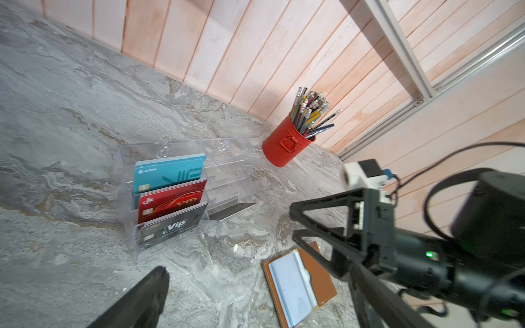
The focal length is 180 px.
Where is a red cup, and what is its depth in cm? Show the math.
Location: (285, 142)
Edge pixels: (270, 162), (297, 131)
Span in the image = √((297 - 270)² + (162 - 131)²) = 41 px
Physical span ≈ 11.1 cm
Distance from the camera = focal length · physical span / span in the image = 180 · 11.1 / 41 = 48.7 cm
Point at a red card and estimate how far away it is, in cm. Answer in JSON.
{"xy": [168, 199], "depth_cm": 23.4}
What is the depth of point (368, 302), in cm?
7.7
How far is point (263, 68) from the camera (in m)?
0.515
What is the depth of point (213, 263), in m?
0.287
